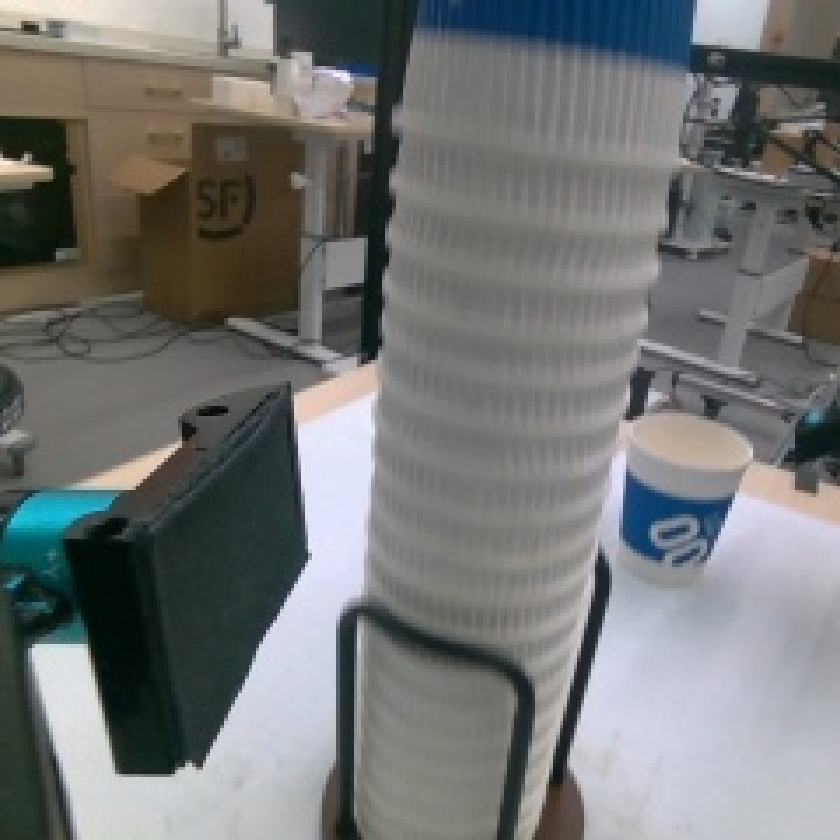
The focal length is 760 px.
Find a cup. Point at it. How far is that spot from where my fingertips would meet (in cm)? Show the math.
Where the fingertips would meet: at (583, 469), depth ≈ 11.4 cm
Cup: at (691, 453), depth ≈ 48.8 cm
Forward = object depth - fingertip depth = 48.8 - 11.4 = 37.4 cm
Right of the fingertips ≈ 10.1 cm
Down from the fingertips ≈ 1.4 cm
Total distance = √(forward² + right² + down²) = √(37.4² + 10.1² + 1.4²) = 38.8 cm
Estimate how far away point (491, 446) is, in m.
0.208
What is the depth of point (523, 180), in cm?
17.8
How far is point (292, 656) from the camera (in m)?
0.389
